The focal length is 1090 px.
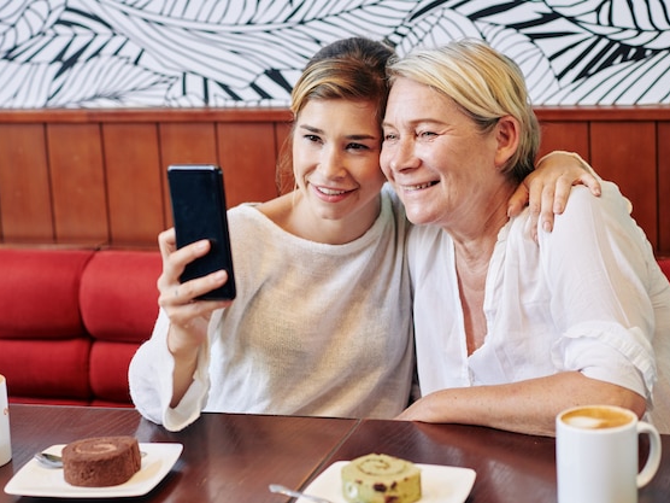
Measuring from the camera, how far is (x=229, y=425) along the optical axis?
5.26 feet

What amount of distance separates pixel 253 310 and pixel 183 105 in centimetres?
104

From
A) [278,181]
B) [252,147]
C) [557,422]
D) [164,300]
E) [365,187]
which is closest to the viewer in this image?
[557,422]

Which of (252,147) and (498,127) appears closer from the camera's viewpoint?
(498,127)

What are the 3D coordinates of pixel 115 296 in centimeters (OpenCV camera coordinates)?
(-52, 11, 257)

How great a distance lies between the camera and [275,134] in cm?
271

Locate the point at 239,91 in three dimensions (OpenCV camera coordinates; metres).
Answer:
(-0.25, -0.41, 2.81)

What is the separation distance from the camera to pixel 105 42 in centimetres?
290

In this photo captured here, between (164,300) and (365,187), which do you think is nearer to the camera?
(164,300)

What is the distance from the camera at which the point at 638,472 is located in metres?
1.28

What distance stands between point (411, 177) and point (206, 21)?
120cm

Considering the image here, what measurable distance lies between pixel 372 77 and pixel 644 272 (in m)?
0.56

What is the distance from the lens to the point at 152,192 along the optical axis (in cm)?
282

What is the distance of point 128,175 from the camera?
283 cm

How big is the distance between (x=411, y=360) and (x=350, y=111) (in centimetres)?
49

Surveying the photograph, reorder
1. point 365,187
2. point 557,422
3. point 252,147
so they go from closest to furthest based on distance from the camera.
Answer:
point 557,422 < point 365,187 < point 252,147

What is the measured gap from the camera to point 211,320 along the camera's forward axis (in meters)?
1.84

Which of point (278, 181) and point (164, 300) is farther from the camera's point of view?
point (278, 181)

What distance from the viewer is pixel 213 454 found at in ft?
4.88

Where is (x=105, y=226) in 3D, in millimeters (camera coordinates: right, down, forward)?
(-607, -67, 2880)

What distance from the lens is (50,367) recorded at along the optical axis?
8.76 ft

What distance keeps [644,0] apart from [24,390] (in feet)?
5.76

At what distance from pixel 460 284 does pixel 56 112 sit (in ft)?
4.57
